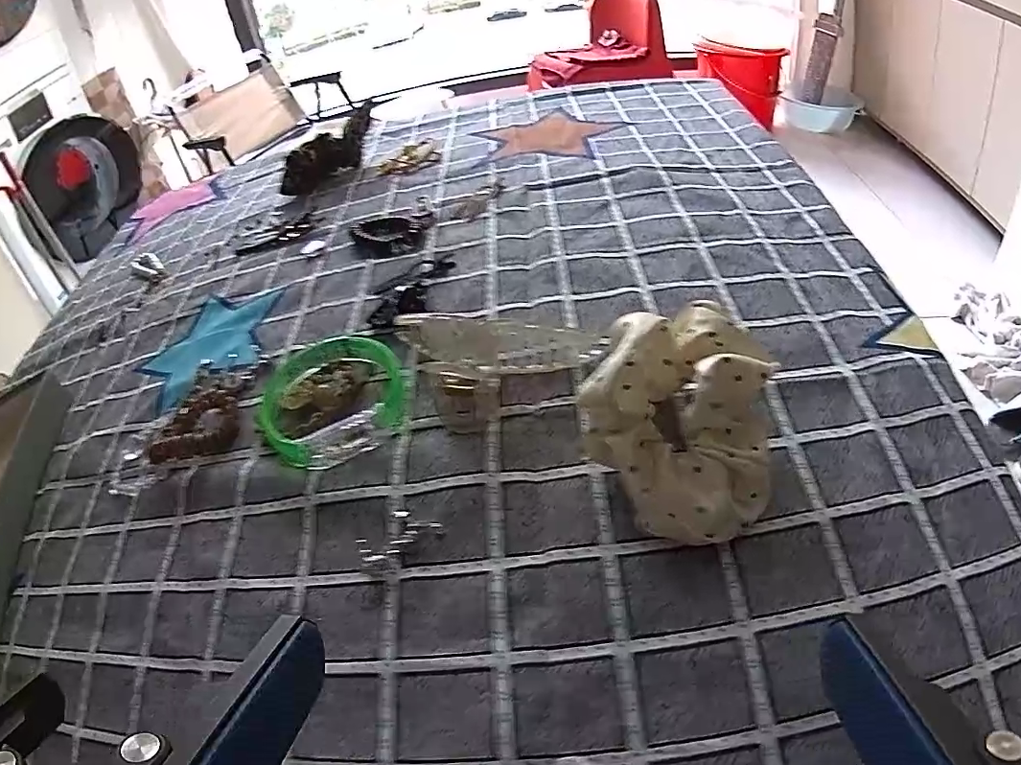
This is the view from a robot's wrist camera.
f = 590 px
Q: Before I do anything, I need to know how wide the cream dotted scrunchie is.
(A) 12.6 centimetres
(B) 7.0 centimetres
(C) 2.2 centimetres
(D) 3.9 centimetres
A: (B) 7.0 centimetres
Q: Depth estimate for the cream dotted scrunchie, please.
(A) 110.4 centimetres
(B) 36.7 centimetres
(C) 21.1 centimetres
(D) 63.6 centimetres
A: (C) 21.1 centimetres
